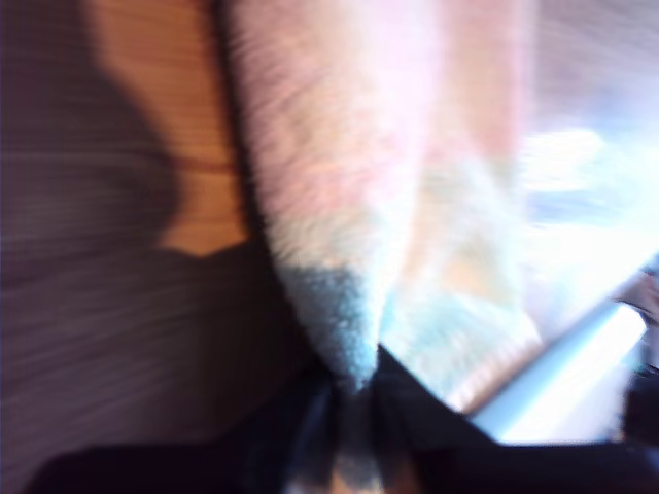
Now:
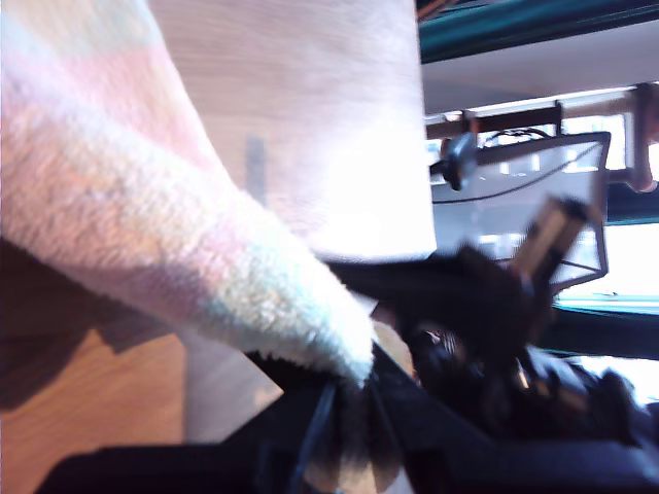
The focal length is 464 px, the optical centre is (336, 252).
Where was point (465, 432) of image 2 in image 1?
on the gripper
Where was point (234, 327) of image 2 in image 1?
moved
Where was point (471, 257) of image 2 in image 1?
moved
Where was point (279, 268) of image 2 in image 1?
moved
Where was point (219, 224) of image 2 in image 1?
moved
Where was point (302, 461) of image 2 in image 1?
on the gripper
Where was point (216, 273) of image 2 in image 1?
moved
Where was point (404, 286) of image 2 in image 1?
moved
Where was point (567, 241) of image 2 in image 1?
moved
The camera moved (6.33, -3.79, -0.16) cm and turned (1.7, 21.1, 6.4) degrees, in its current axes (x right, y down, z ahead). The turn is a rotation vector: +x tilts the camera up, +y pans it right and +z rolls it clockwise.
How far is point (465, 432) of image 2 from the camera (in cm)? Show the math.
In image 1: it moves with the camera, so can't triangulate
Estimated depth ~ 8.1 cm
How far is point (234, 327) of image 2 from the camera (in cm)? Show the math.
In image 1: it moved, so can't triangulate
Estimated depth ~ 10.2 cm
